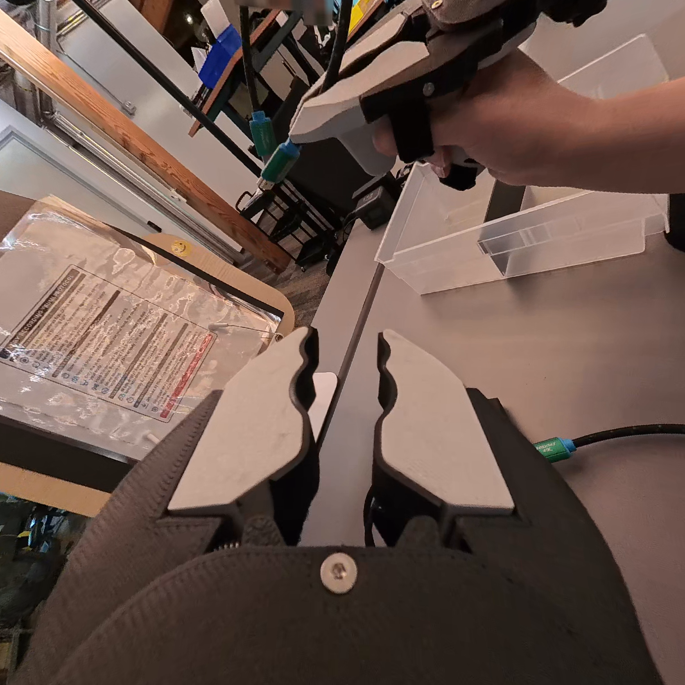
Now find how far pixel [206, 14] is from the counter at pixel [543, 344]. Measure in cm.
247.0 centimetres.
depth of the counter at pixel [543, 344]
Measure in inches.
12.9 inches.
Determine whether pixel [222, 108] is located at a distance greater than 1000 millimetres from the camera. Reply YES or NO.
YES.
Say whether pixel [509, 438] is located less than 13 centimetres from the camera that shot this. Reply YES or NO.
YES.
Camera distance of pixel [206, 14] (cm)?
178.8 centimetres.
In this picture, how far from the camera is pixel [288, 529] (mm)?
400 millimetres.
